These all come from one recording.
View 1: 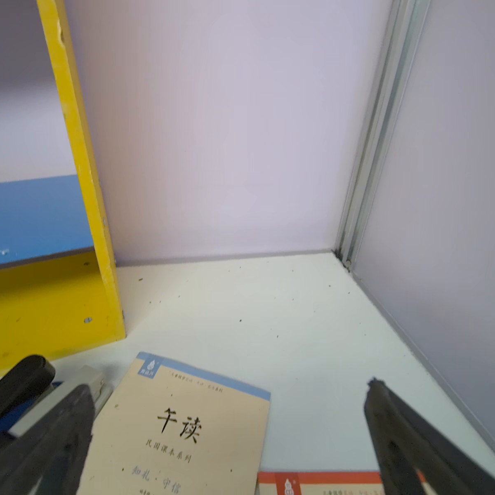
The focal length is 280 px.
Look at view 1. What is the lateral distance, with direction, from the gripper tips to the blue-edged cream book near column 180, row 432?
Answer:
4 cm to the left
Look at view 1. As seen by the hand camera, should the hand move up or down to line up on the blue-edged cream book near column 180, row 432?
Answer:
Down
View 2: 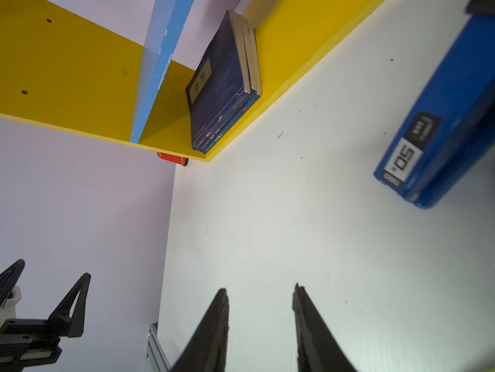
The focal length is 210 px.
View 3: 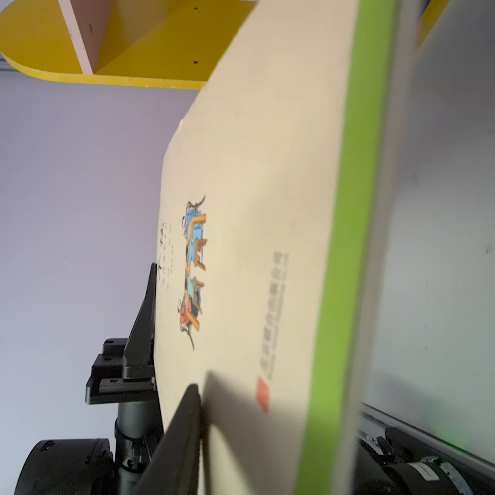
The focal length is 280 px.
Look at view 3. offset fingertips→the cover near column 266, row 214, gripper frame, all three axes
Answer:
1 cm to the right, 7 cm up and 1 cm back
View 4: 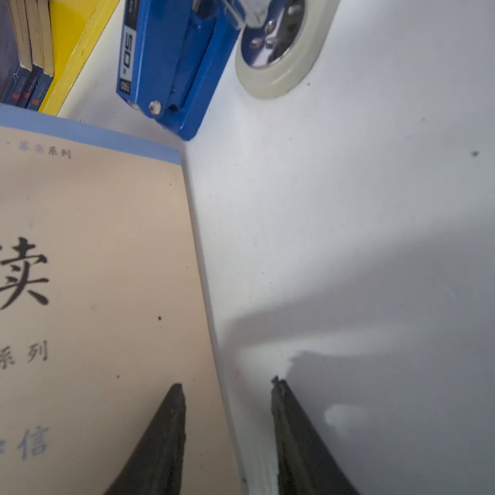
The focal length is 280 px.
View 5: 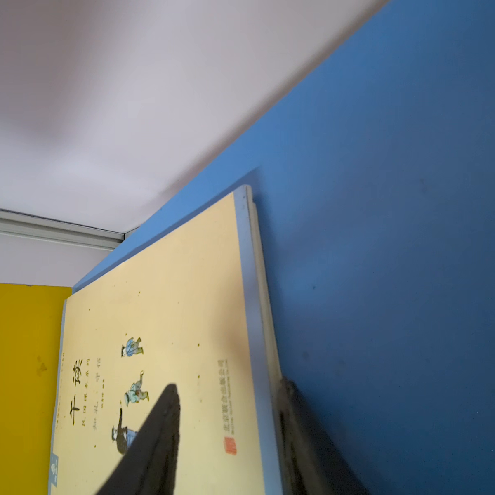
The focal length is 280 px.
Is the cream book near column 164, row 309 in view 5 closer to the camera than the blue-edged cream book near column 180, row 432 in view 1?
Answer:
Yes
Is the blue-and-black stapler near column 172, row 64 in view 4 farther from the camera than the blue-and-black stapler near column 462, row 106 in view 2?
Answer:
Yes
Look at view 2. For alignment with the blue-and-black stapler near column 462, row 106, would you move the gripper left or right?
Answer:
Right
